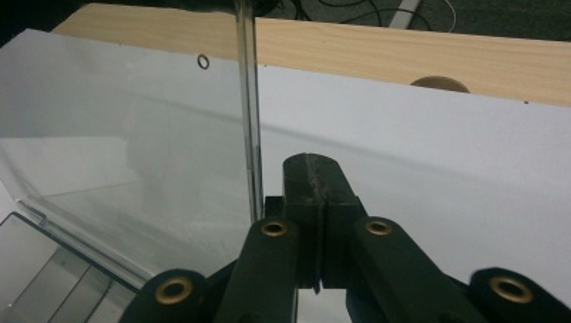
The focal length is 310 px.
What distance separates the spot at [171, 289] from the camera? 2.2 in
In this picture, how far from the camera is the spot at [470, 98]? 8.6 in
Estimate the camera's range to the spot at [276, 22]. 14.2 in
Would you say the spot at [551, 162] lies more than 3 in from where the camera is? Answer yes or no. yes
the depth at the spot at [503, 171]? 7.4 in
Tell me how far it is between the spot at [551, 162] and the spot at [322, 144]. 5.4 in
